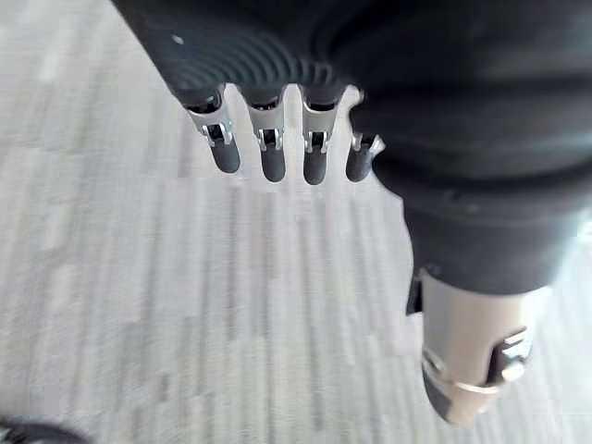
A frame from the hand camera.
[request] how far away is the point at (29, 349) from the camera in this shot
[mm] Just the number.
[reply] 432
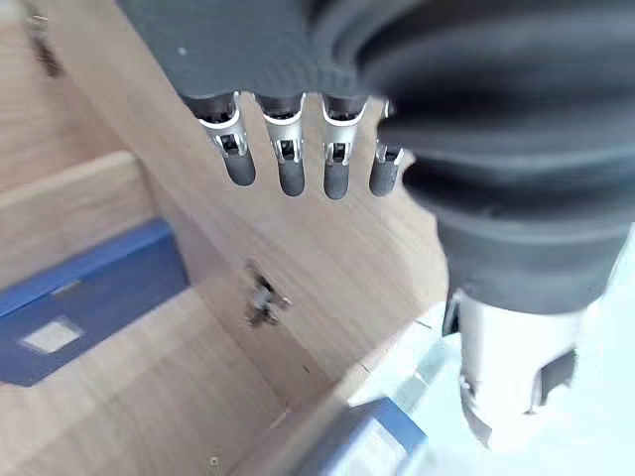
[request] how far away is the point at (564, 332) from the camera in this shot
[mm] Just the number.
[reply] 89
